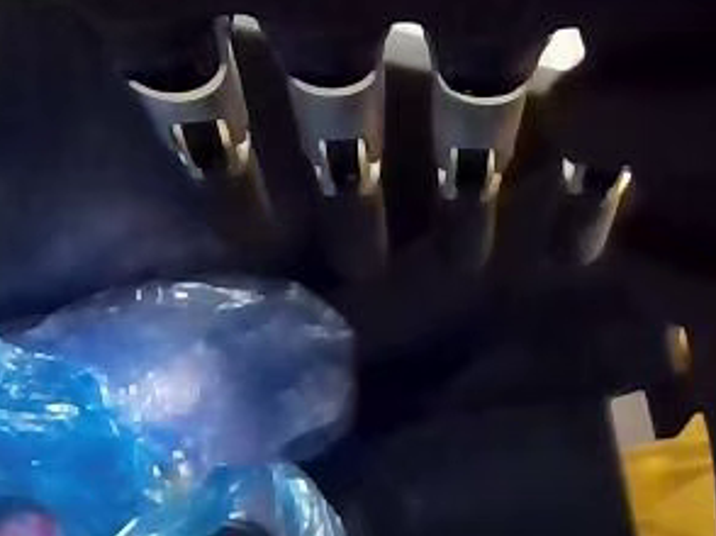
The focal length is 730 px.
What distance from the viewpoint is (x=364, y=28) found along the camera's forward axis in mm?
87

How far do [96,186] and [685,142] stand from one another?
0.228m

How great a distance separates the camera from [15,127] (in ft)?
0.776

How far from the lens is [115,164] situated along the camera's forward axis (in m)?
0.259

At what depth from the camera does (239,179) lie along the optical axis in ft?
0.549

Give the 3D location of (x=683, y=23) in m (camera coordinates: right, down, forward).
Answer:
(0.029, -0.022, 0.065)

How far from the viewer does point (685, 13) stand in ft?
0.208

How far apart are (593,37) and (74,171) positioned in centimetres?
21.4

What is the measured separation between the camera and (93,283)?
30.7 cm

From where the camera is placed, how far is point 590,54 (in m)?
0.076

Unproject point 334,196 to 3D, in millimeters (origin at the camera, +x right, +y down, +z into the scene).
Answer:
(-5, -16, 178)

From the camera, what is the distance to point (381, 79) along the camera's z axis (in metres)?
0.150

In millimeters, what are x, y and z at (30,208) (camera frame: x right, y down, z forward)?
(-102, -17, 265)

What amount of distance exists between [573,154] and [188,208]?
22.5cm

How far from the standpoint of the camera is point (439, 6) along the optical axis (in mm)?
79
